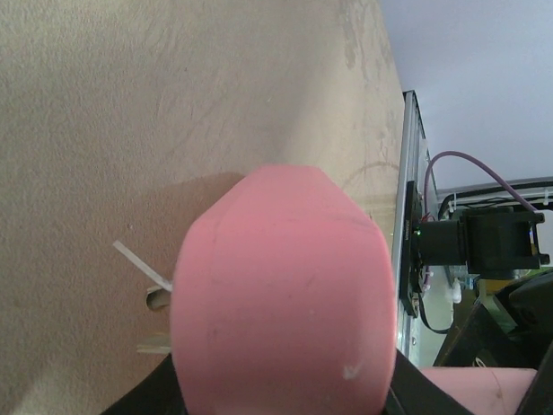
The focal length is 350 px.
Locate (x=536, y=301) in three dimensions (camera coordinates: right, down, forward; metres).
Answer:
(0.107, 0.039, 0.142)

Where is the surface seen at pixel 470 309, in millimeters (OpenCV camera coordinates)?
(97, 51, 172)

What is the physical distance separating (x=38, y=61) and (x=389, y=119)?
44.0cm

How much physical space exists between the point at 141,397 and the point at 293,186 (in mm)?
59

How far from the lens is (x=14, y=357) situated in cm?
8.3

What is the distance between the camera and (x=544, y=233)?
0.387 metres

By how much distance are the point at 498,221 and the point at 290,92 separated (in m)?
0.328

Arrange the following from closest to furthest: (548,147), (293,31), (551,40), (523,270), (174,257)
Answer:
(174,257), (293,31), (523,270), (551,40), (548,147)

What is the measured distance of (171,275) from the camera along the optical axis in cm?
12.7

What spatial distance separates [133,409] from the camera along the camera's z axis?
2.32 inches

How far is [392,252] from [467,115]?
0.423 metres

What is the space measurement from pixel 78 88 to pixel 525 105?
762 mm

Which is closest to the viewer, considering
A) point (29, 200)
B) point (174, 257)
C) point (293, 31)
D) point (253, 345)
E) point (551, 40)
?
point (253, 345)

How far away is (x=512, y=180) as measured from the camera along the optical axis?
2.659 feet

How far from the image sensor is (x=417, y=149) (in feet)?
2.114

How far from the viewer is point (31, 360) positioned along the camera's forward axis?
0.086 metres

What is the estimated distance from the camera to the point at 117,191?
111mm

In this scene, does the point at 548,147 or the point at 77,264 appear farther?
the point at 548,147

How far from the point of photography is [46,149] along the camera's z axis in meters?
0.093

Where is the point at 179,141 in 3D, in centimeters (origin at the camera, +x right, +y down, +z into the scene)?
(-3.8, -2.5, 13.6)

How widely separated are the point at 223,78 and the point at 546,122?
0.743 metres

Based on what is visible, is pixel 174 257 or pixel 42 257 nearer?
pixel 42 257

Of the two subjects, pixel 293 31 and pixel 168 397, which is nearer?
pixel 168 397
